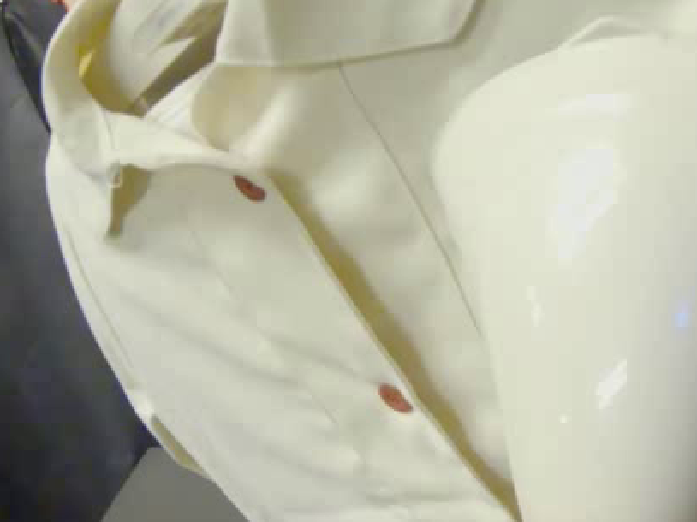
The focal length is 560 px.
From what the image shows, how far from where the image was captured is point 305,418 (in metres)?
0.213

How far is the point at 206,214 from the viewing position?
179 mm

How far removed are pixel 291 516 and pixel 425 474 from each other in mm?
132

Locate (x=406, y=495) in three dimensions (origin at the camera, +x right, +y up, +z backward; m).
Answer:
(0.016, -0.106, -0.210)

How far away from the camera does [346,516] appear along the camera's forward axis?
9.86 inches

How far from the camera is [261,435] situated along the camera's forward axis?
0.242 meters

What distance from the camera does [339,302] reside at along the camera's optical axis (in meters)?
0.164

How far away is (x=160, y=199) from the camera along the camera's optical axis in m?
0.187

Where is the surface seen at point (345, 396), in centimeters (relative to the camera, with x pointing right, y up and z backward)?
(-0.3, -5.2, -19.0)

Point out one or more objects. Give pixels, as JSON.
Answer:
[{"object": "cream button-up shirt", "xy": [375, 250]}, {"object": "glossy cream garment steamer", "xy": [637, 319]}]

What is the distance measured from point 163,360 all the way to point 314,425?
8.7 centimetres

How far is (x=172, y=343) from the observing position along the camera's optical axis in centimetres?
23.7

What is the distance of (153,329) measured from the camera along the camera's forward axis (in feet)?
0.788
